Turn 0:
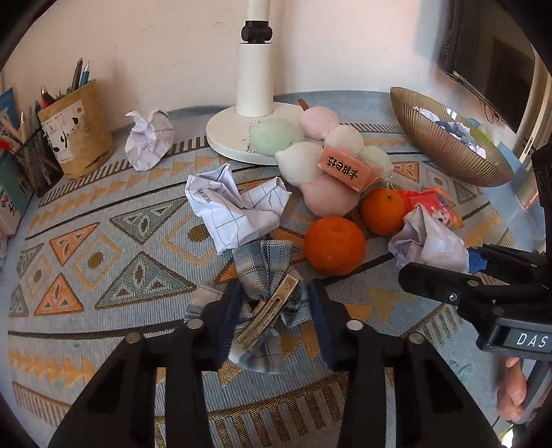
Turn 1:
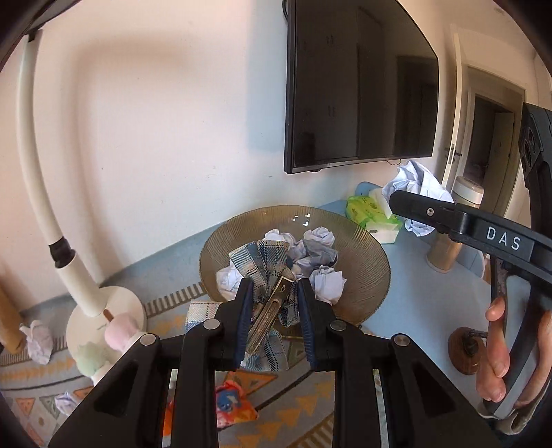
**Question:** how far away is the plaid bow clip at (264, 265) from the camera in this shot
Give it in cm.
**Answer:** ~13.9 centimetres

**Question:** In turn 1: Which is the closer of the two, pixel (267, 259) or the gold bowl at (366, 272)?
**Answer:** Pixel (267, 259)

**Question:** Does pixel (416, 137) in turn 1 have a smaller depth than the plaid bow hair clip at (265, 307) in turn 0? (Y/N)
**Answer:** N

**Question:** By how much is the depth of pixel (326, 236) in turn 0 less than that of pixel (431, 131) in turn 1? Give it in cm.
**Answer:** 54.8 centimetres

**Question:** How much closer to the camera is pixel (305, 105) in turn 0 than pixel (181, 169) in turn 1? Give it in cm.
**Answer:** 10.1 centimetres

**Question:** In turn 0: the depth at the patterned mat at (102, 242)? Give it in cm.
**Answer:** ~14.2 centimetres

